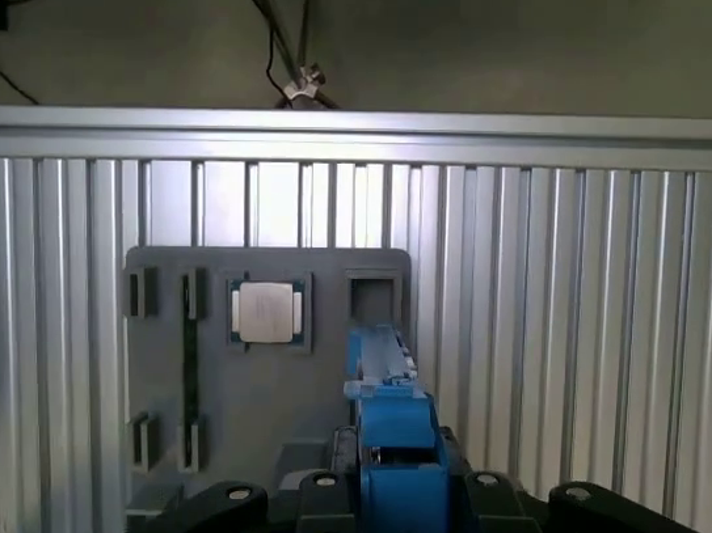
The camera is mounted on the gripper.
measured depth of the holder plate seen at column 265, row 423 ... 15 in
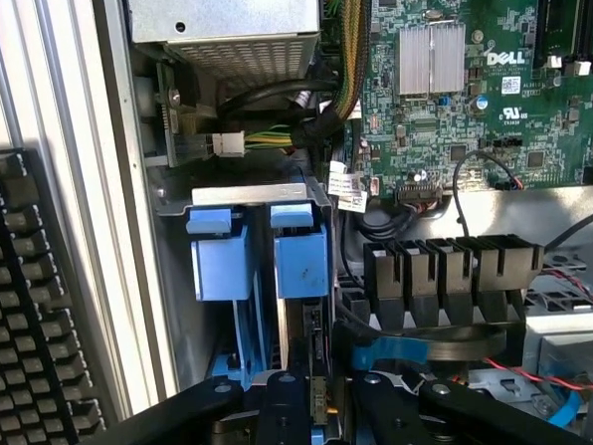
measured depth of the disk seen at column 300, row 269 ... 6 in
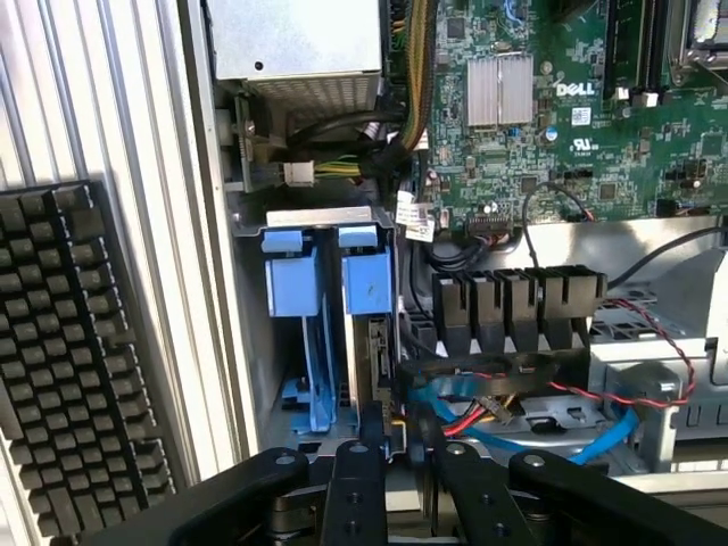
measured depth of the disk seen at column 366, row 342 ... 8 in
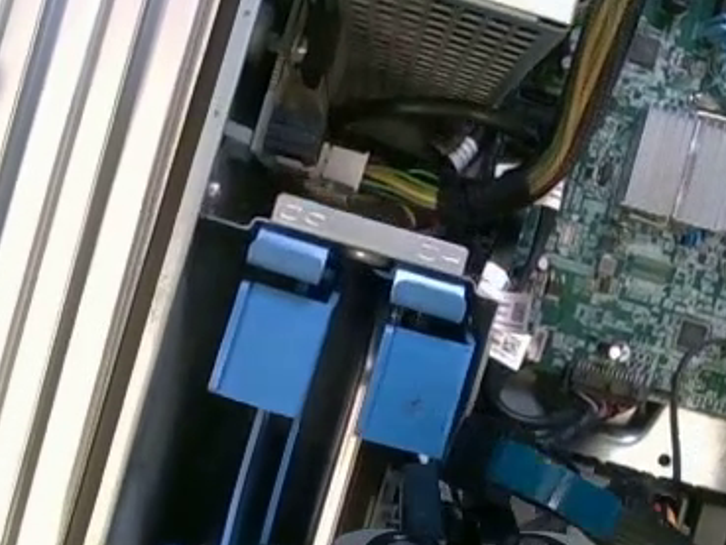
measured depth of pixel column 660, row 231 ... 12 in
